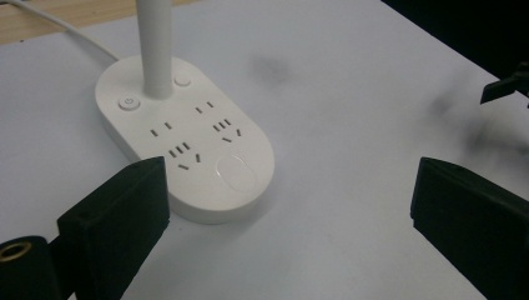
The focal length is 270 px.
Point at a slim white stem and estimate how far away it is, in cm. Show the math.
Location: (156, 43)
Opposite edges: (142, 49), (172, 49)
Apparent size = 172 - 142 = 30 px
Actual size ≈ 2.1 cm
Distance from the camera = focal length · actual size / apparent size = 270 · 2.1 / 30 = 18.9 cm
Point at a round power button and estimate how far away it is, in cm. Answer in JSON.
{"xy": [130, 104], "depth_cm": 21.9}
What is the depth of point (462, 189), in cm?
7.3
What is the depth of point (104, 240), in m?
0.06
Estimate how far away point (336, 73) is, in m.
0.38
